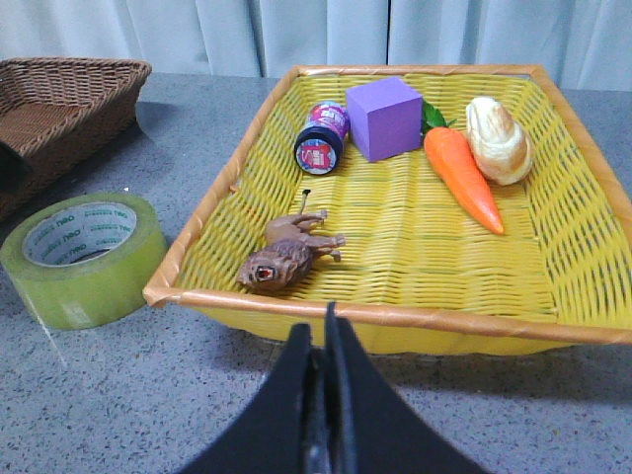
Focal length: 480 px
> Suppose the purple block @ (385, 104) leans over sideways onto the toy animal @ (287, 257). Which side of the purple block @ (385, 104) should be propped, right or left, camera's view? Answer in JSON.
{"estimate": "left"}
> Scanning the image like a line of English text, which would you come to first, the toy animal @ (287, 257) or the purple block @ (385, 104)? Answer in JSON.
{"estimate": "the toy animal"}
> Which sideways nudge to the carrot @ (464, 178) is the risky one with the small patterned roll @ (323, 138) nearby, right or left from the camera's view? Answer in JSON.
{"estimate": "left"}
